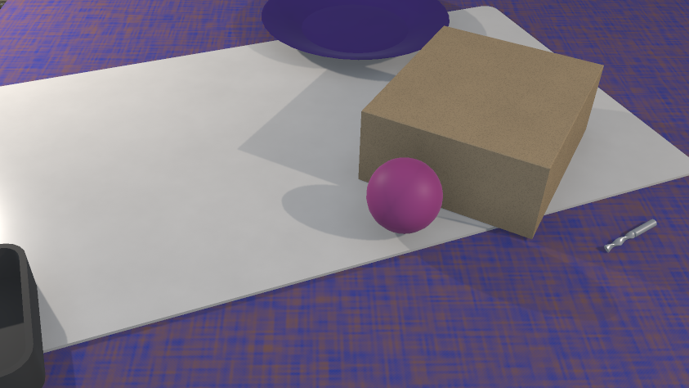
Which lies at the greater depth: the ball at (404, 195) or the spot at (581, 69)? It would be the spot at (581, 69).
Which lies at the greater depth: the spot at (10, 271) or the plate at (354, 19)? It would be the plate at (354, 19).
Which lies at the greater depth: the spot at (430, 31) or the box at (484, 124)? It would be the spot at (430, 31).
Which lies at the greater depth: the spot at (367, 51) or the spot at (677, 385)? It would be the spot at (367, 51).
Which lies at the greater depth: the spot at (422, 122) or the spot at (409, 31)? It would be the spot at (409, 31).
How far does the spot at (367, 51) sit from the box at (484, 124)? Roughly 29.7 cm in a straight line.
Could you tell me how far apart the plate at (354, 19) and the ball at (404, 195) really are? I get 43.6 cm.
